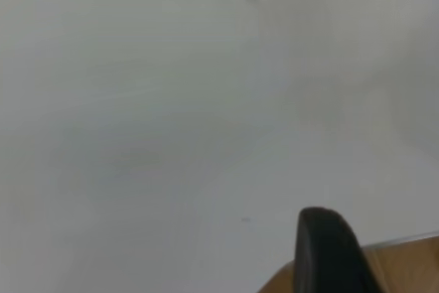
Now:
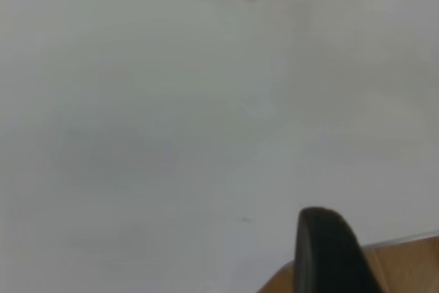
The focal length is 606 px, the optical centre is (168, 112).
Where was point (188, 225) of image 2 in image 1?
[187, 226]
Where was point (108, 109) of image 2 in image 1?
[108, 109]
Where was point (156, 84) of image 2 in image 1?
[156, 84]
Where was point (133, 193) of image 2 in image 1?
[133, 193]
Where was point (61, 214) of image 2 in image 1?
[60, 214]
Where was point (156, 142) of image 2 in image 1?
[156, 142]
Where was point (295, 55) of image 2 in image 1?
[295, 55]
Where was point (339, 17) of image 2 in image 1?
[339, 17]
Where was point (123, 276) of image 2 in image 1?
[123, 277]
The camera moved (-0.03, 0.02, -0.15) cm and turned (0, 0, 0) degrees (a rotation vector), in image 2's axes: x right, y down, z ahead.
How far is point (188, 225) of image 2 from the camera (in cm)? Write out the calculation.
In image 1: (187, 226)
Lens distortion: small
With the camera's turn undone = (187, 226) rotated by (0, 0, 0) degrees = (187, 226)
Disparity in x = 187 - 188 = -1 px, too small to triangulate
Depth by eye ~ 47.8 cm
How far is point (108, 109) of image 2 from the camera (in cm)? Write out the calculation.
In image 1: (108, 109)
Lens distortion: small
With the camera's turn undone = (108, 109) rotated by (0, 0, 0) degrees = (108, 109)
Disparity in x = 108 - 108 = 0 px, too small to triangulate
Depth by eye ~ 52.3 cm
